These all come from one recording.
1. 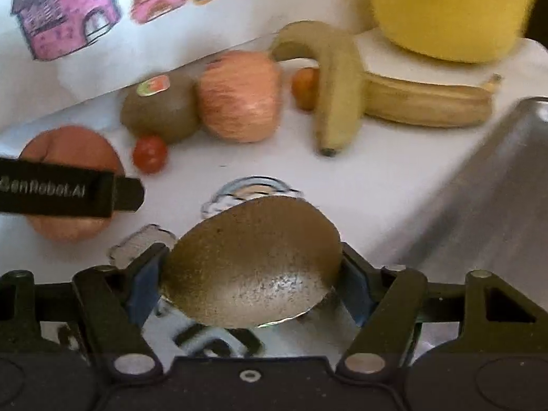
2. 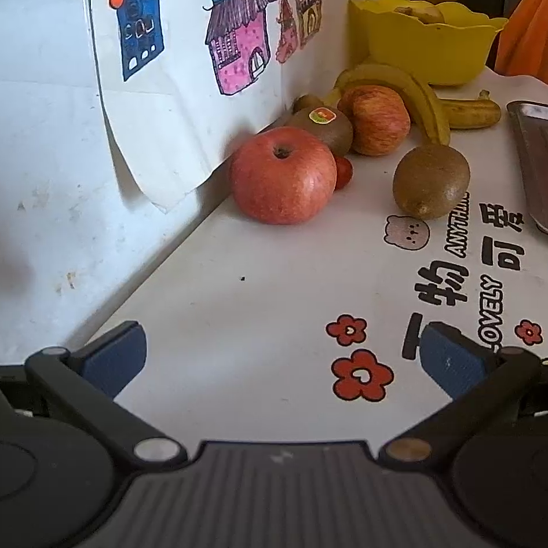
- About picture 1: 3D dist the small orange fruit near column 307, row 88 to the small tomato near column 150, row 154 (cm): 12.5
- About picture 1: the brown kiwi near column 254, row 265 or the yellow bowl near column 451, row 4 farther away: yellow bowl
